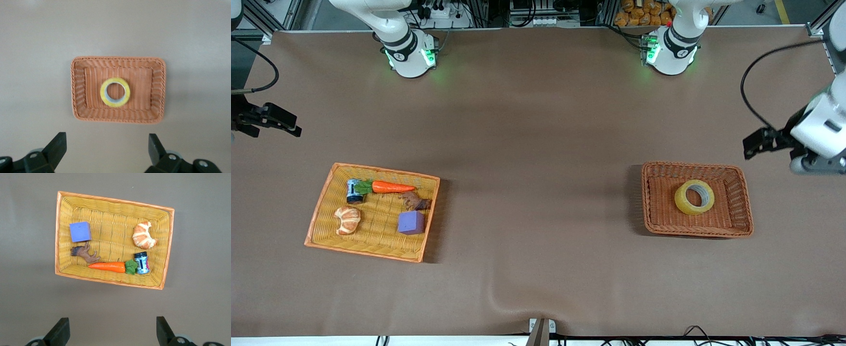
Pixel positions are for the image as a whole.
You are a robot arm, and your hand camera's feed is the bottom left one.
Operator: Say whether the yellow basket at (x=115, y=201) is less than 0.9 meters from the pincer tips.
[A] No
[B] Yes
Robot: B
